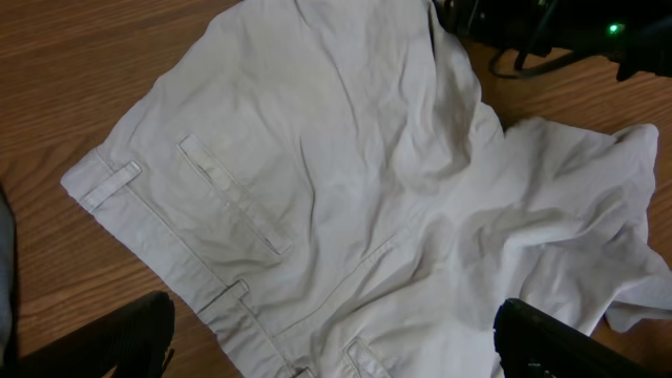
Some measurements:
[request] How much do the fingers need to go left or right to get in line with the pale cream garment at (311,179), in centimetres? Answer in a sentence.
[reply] To line the gripper up with the pale cream garment at (311,179), it needs to move 2.6 cm to the left.
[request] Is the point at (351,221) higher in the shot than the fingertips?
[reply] Yes.
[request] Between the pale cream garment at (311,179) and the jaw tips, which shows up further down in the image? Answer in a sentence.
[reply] The jaw tips are further down in the image.
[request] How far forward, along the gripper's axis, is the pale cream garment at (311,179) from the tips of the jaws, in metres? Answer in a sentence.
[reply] Counting only the direction the gripper points, the pale cream garment at (311,179) is ahead of the jaw tips by 0.246 m.
